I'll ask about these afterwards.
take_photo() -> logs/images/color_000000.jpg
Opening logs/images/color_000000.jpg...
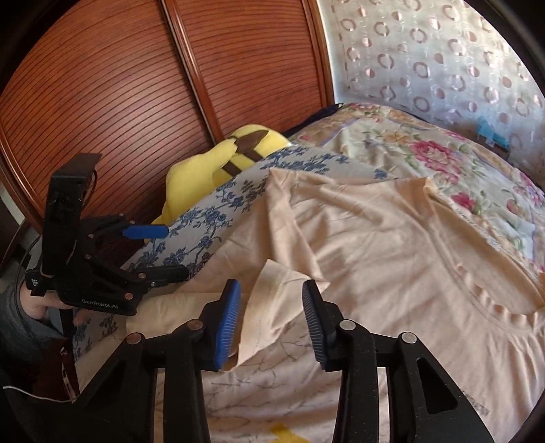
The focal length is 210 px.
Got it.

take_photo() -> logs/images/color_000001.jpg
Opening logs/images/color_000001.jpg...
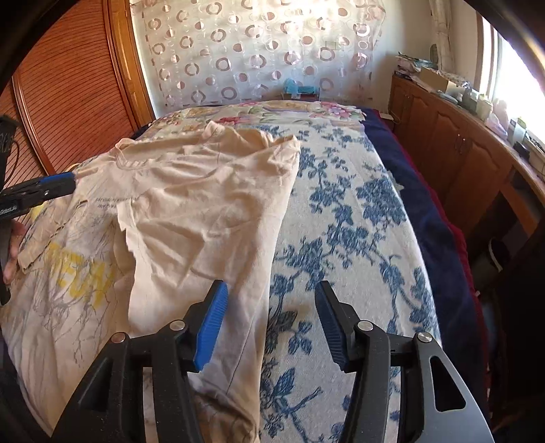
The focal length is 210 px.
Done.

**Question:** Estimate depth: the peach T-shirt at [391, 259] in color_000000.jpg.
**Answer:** about 150 mm

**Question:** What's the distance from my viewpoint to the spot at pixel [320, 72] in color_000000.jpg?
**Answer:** about 856 mm

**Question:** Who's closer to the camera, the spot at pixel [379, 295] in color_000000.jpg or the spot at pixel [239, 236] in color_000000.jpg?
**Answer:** the spot at pixel [379, 295] in color_000000.jpg

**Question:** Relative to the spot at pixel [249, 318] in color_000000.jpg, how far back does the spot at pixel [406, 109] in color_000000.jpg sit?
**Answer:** about 1167 mm

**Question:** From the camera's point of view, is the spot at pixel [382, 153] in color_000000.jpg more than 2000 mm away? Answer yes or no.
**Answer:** no

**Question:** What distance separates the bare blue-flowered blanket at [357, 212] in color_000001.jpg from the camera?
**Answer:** about 173 mm

